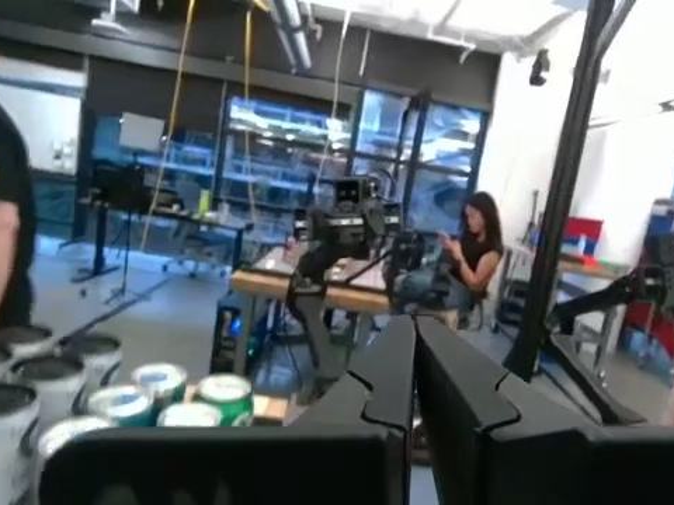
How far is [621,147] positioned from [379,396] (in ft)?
14.34

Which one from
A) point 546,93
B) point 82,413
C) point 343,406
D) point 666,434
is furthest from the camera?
point 546,93

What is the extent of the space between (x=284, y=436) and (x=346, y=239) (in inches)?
28.26

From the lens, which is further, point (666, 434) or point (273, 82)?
point (273, 82)

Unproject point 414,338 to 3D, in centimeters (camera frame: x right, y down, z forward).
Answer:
(1.6, 1.7, 8.9)

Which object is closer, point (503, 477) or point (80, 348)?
point (503, 477)

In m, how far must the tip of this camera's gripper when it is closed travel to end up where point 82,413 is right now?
0.40

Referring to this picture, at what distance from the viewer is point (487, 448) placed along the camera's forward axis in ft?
0.18

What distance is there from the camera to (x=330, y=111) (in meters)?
3.79

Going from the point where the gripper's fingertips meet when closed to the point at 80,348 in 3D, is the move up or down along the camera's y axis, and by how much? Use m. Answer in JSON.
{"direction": "down", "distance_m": 0.071}

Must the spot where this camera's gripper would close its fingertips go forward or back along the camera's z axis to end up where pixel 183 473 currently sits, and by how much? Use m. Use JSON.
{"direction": "back", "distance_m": 0.072}

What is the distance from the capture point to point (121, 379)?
18.03 inches

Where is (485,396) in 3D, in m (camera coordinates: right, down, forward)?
(0.022, 0.021, 0.065)

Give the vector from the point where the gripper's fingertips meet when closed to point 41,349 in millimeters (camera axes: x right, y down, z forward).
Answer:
(-286, 69, 321)

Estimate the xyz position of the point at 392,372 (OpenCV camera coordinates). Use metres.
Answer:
(0.009, 0.020, 0.074)

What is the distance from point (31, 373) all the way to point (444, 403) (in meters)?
0.42

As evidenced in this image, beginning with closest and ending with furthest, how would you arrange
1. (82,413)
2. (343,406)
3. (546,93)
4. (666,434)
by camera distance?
(666,434), (343,406), (82,413), (546,93)

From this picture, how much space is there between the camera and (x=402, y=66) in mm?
3820

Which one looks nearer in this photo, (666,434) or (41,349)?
(666,434)

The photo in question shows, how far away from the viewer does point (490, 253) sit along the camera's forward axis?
3.16 m

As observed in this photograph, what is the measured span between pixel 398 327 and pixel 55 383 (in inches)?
15.08

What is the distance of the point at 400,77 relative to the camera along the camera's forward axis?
3.83m

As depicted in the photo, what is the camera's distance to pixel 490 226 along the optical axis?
10.319 ft

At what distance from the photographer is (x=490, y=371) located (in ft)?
0.24

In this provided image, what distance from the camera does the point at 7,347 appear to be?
16.39 inches
